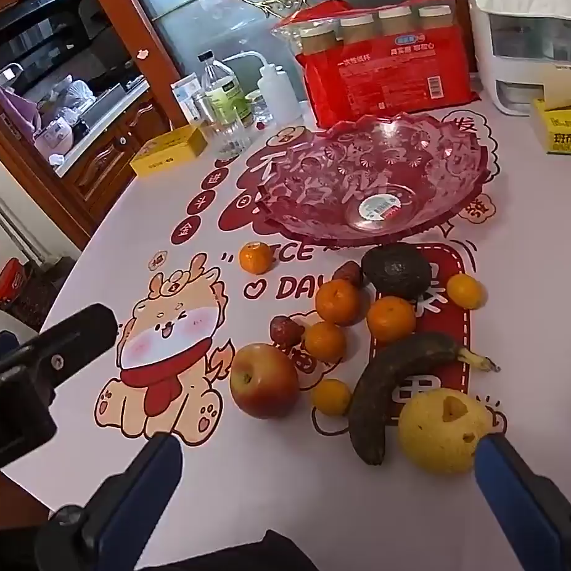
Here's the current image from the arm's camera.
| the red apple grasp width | 64 mm. |
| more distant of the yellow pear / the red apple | The red apple. |
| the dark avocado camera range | 346 mm. |
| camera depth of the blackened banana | 306 mm. |
